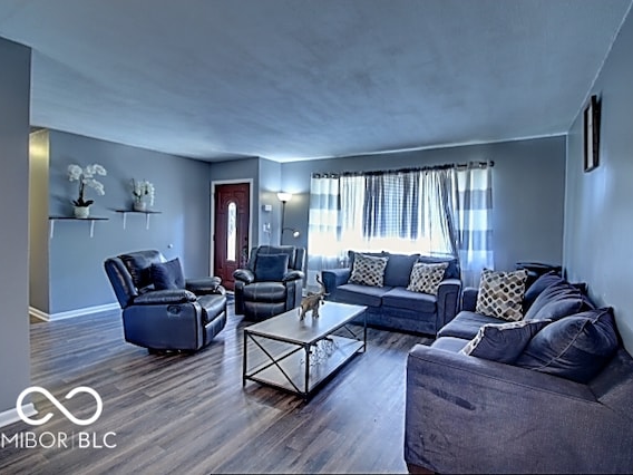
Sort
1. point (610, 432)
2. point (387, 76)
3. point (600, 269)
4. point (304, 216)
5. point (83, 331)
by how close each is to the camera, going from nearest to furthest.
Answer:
point (610, 432) → point (600, 269) → point (387, 76) → point (83, 331) → point (304, 216)

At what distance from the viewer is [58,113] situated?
3.88 m

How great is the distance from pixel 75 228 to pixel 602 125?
5.79 m

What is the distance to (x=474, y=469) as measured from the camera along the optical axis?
165 cm

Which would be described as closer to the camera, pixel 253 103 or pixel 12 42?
pixel 12 42

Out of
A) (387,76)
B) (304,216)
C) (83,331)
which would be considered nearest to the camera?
(387,76)

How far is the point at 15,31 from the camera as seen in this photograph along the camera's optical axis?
224 cm

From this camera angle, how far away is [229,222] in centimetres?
660

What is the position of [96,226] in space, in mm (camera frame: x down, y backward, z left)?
(-148, -5104, 3094)

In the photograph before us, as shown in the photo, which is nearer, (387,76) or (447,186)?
(387,76)

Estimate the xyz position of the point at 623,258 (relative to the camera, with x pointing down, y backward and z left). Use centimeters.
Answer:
(11, -177, -157)

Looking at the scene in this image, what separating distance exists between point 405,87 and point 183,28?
1690mm

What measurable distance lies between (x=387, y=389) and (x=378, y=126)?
2.76 m

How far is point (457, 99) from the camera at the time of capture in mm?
3119

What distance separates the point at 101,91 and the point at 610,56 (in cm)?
387

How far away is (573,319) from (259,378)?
2.26m

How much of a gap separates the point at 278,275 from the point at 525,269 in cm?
316

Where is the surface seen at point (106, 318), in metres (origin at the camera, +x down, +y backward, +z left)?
(1.08, -4.83, 2.80)

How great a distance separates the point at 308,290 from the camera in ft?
20.3

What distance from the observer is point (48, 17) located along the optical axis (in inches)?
81.0

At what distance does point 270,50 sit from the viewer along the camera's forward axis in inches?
91.0

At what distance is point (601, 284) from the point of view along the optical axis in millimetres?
2181

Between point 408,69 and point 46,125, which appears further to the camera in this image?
point 46,125
